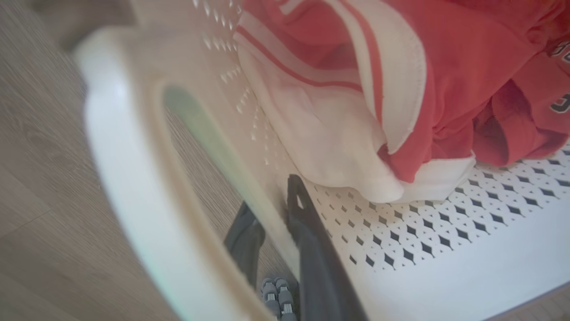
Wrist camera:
pixel [450, 183] z distance from camera (inches): 5.9
pixel [430, 208]/pixel [453, 260] closer to camera: pixel [453, 260]
sensor-to-pixel [446, 248] distance (inches): 5.6
